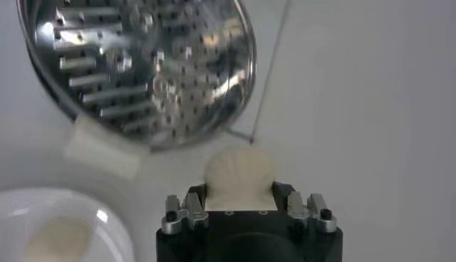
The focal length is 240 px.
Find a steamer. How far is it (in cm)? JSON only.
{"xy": [143, 61], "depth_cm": 34.9}
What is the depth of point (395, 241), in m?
0.31
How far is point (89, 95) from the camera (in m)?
0.30
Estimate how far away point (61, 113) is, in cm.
40.6
